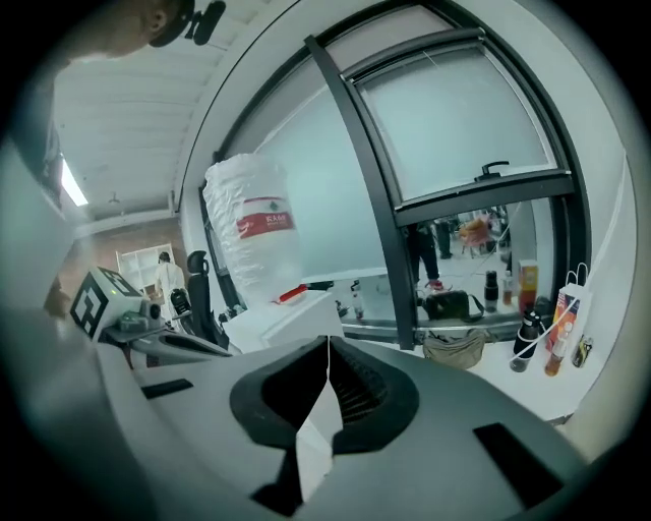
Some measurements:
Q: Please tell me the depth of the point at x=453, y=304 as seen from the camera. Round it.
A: Approximately 29 inches.
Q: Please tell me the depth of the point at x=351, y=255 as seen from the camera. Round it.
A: Approximately 34 inches.
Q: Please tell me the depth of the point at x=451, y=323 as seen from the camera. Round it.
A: Approximately 27 inches.
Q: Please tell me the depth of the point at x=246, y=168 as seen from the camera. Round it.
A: Approximately 14 inches.
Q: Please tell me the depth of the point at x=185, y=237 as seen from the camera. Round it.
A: Approximately 87 inches.
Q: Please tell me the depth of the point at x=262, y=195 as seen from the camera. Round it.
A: Approximately 15 inches.
